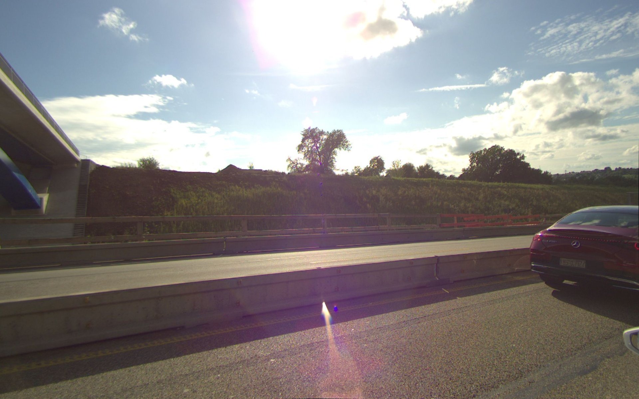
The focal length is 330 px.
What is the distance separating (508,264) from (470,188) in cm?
7673

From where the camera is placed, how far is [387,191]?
60433 millimetres

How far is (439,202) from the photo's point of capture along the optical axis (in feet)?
208

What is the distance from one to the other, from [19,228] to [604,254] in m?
41.3

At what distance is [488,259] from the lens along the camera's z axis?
691cm

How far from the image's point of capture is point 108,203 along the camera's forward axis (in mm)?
36802

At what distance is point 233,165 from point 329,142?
2730cm

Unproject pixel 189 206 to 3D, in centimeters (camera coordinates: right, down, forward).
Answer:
(-1626, 59, 4018)

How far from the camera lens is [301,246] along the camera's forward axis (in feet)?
40.4

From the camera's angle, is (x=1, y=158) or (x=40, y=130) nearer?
(x=1, y=158)

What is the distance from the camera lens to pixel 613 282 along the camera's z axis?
4.36 m

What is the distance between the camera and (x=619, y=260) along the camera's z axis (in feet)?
13.6

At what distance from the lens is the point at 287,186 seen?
5193cm

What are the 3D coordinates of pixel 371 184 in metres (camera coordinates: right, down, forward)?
(9.19, -3.08, 61.21)

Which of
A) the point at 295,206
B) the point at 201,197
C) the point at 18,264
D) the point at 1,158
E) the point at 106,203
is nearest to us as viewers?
the point at 18,264

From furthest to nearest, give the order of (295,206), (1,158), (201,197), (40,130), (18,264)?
(295,206), (201,197), (40,130), (1,158), (18,264)

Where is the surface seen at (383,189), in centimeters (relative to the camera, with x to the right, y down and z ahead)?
(1119, -220, 5955)

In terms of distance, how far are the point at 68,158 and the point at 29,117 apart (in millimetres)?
21133

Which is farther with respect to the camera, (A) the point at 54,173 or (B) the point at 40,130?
(A) the point at 54,173

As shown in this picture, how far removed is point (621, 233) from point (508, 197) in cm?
8370

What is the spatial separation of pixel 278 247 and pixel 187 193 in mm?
34716

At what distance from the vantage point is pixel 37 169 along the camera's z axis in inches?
1507

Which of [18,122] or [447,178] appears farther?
[447,178]
